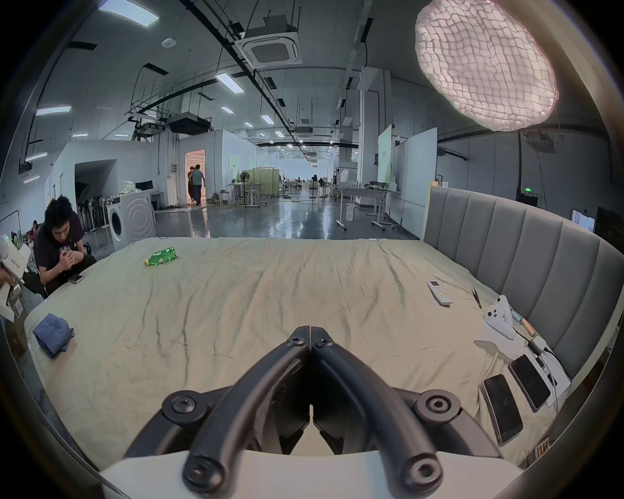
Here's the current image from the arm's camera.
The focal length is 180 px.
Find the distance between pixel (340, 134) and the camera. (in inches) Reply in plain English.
Pixel (340, 134) is at a depth of 247.8 in.
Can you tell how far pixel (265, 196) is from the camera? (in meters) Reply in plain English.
Measured from the camera, pixel (265, 196) is 6.601 m away.
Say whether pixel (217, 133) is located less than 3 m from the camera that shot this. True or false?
False
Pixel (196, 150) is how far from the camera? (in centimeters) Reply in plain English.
Looking through the camera, pixel (196, 150) is about 568.6 cm away.
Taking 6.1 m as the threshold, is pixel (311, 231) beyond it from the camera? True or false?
False
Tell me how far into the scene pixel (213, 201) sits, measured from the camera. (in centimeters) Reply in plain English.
The distance from the camera to pixel (213, 201) is 619.7 cm.
